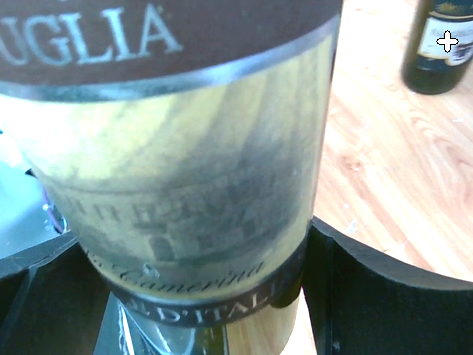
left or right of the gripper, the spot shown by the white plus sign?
Right
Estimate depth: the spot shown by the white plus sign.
Approximately 33.5 centimeters
